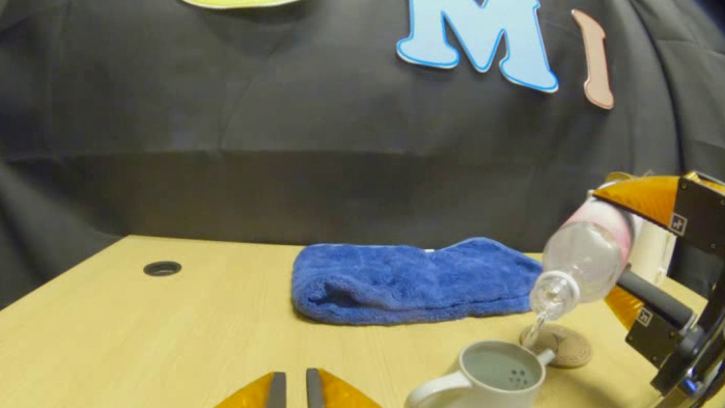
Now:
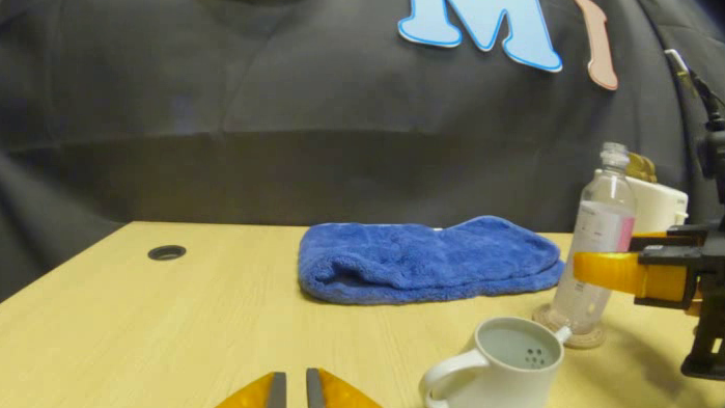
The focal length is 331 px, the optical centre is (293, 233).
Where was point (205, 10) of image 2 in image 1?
[207, 26]
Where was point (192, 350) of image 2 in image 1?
[187, 366]
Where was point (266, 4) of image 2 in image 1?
[267, 21]
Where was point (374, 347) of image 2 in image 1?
[363, 366]
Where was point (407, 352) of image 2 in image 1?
[394, 372]
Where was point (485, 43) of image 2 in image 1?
[482, 63]
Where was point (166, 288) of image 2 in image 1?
[161, 303]
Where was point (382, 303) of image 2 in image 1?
[372, 324]
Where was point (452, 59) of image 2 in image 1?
[449, 80]
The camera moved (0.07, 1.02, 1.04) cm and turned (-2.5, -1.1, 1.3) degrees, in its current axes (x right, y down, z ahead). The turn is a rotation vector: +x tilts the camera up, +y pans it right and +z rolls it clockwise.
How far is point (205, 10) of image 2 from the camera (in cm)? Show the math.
Same point in image 1: (207, 26)
Lens distortion: too large to triangulate
Depth by eye ≈ 44.4 cm
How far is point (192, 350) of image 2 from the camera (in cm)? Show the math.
Same point in image 1: (187, 366)
Lens distortion: too large to triangulate
Depth by eye ≈ 25.6 cm
